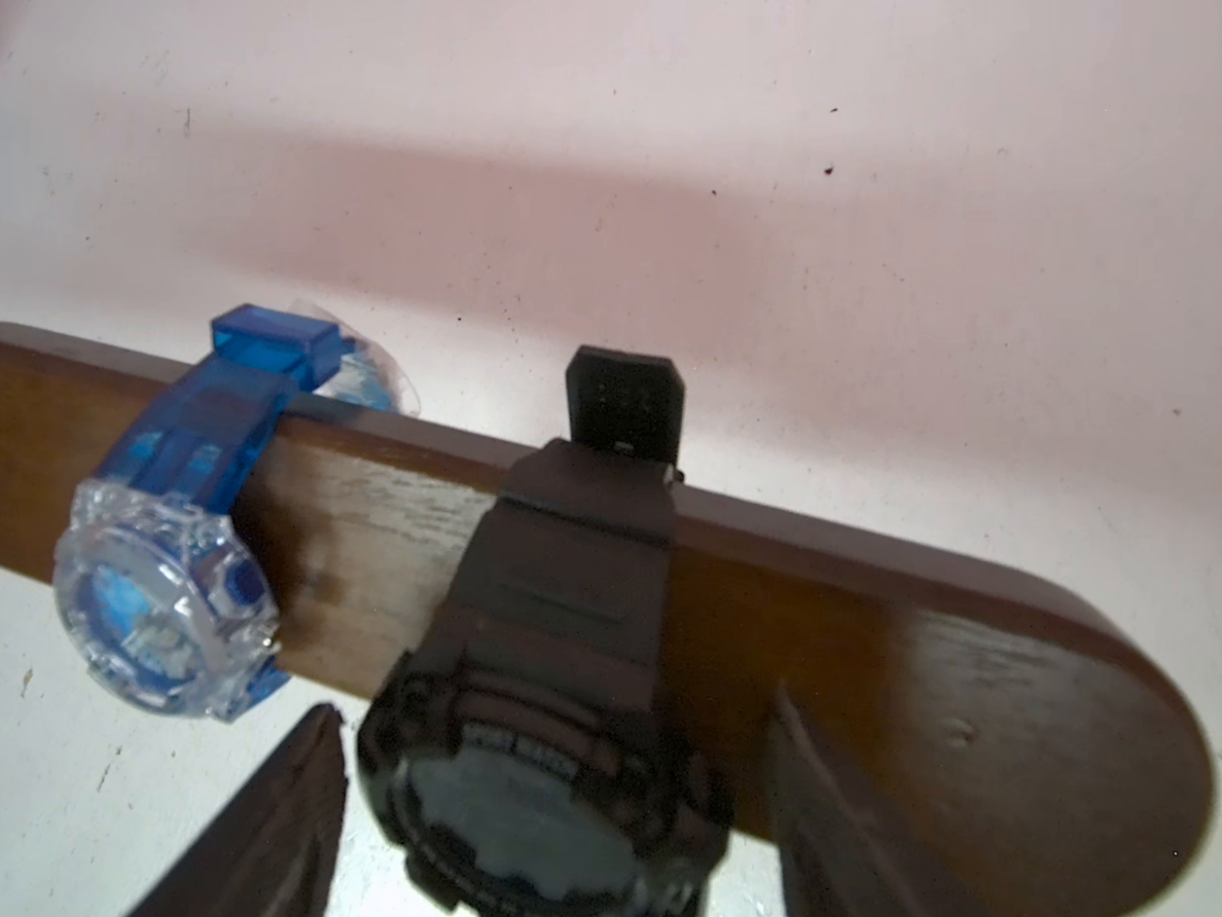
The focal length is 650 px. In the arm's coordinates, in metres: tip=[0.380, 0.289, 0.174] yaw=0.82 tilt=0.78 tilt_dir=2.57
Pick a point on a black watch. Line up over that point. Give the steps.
Black watch: pixel (540, 782)
Going straight down, the gripper lands at: (564, 737)
Offset right in the image ≈ 0.001 m
Offset up in the image ≈ -0.001 m
Image right, in the arm's axes = (cos(yaw), sin(yaw)) = (cos(0.82), sin(0.82)) = (0.682, 0.731)
Image up, in the arm's axes = (-sin(yaw), cos(yaw)) = (-0.731, 0.682)
Move = offset right × image right + offset up × image up = 0.001 × (0.682, 0.731) + (-0.001) × (-0.731, 0.682) = (0.001, 0.000) m
New position = tip + move = (0.380, 0.289) + (0.001, 0.000) = (0.381, 0.289) m
Distance to move = √(0.001² + 0.000²) = 0.001 m
Lined up to begin with (within 0.02 m)? 0.001 < 0.02, so yes
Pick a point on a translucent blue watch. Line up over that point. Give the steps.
Translucent blue watch: pixel (161, 603)
Going straight down, the gripper lands at: (564, 737)
Offset right in the image ≈ -0.062 m
Offset up in the image ≈ 0.017 m
Image right, in the arm's axes = (cos(yaw), sin(yaw)) = (cos(0.82), sin(0.82)) = (0.682, 0.731)
Image up, in the arm's axes = (-sin(yaw), cos(yaw)) = (-0.731, 0.682)
Move = offset right × image right + offset up × image up = -0.062 × (0.682, 0.731) + 0.017 × (-0.731, 0.682) = (-0.055, -0.034) m
New position = tip + move = (0.380, 0.289) + (-0.055, -0.034) = (0.325, 0.255) m
Distance to move = √((-0.055)² + (-0.034)²) = 0.065 m
Lined up to begin with (within 0.02 m)? 0.065 ≥ 0.02, so no
